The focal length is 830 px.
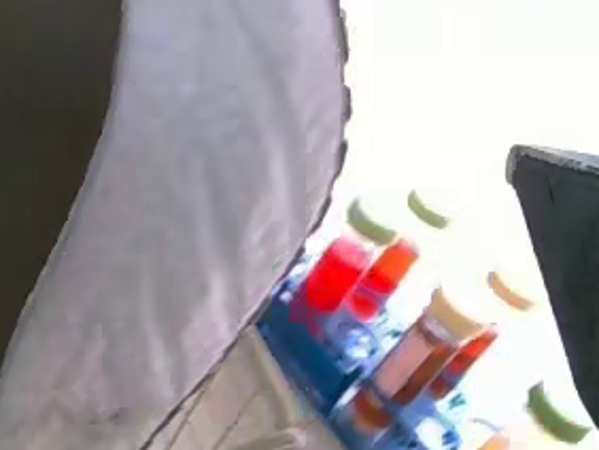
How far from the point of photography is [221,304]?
0.14 m

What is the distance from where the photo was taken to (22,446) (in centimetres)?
15.0

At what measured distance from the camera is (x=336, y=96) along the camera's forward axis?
0.442 feet

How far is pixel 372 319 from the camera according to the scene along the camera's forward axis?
21.78 inches

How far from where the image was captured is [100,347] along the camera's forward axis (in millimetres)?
141

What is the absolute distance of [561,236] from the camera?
0.10m

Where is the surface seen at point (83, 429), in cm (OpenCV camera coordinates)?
(-4.0, 3.8, 15.2)

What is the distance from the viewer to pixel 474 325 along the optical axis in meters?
0.53

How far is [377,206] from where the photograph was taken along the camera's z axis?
1.826ft

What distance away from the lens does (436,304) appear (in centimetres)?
52.9
